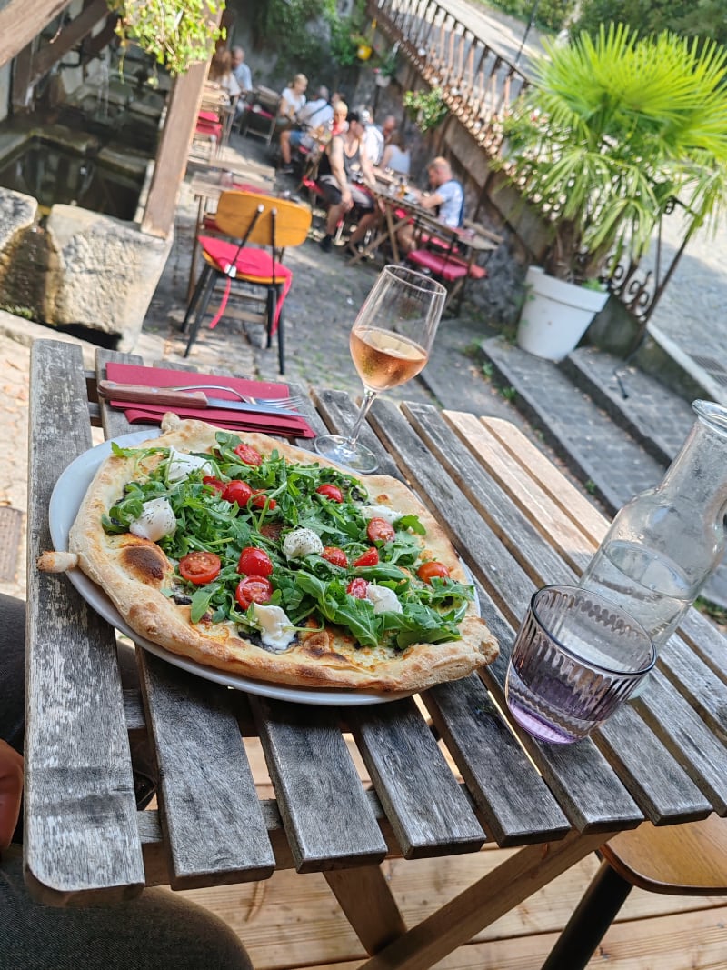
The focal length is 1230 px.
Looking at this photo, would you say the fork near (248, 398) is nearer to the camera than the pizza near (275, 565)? no
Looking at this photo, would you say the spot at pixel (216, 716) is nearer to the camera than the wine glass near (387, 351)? yes
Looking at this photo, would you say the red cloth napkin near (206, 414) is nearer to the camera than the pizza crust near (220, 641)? no
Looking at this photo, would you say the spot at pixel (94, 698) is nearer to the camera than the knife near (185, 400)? yes
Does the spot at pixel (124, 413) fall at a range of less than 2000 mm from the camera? yes
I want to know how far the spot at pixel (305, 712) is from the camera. 84.7 cm.
